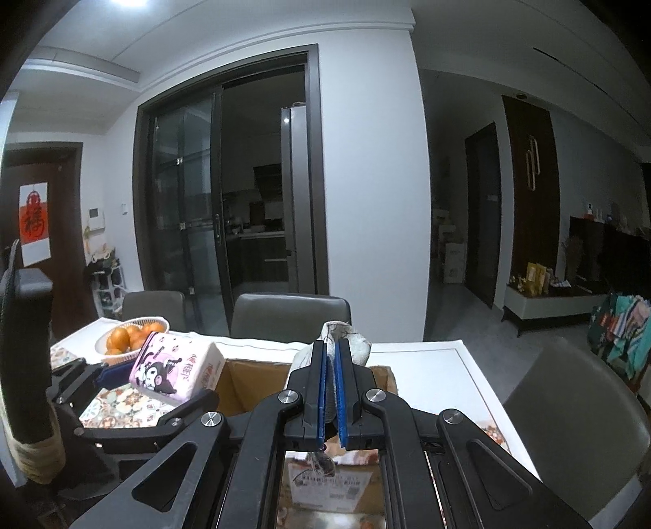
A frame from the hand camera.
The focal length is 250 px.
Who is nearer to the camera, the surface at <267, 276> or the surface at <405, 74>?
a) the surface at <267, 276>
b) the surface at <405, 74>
b
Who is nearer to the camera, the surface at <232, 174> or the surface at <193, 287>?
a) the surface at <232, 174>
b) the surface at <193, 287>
b
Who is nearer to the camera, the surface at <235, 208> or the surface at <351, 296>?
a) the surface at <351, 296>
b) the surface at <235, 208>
a
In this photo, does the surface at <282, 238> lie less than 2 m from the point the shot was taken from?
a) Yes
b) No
b
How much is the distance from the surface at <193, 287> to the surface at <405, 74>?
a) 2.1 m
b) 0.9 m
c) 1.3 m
a
